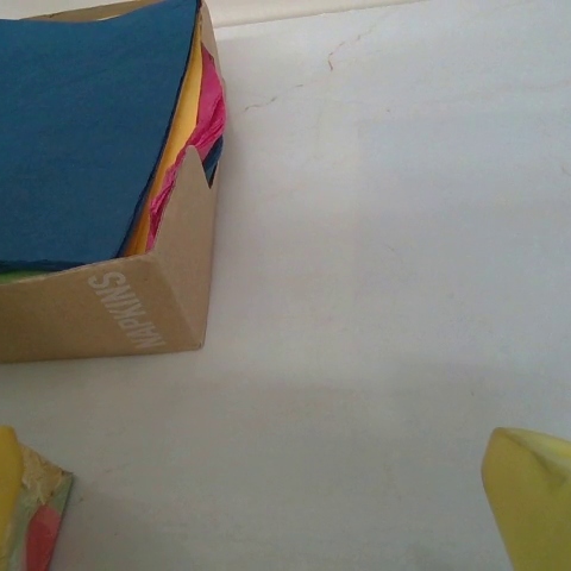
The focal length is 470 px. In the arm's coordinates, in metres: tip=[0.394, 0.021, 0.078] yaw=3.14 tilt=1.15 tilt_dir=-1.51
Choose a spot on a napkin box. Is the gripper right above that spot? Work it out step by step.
Napkin box: at (45, 179)
Spot straight below the gripper: (281, 525)
Error right in the picture ≈ -0.083 m
Error up in the picture ≈ 0.116 m
Picture right, in the arm's axes = (cos(yaw), sin(yaw)) = (cos(3.14), sin(3.14)) = (-1.000, 0.002)
Picture up, in the arm's axes = (-sin(yaw), cos(yaw)) = (-0.002, -1.000)
Move = error right · picture right + error up · picture up = -0.083 · (-1.000, 0.002) + 0.116 · (-0.002, -1.000) = (0.083, -0.116) m
New position = tip + move = (0.394, 0.021) + (0.083, -0.116) = (0.477, -0.095) m
Distance to move = √(0.083² + (-0.116)²) = 0.143 m
Lined up (within 0.02 m)? 0.143 ≥ 0.02, so no
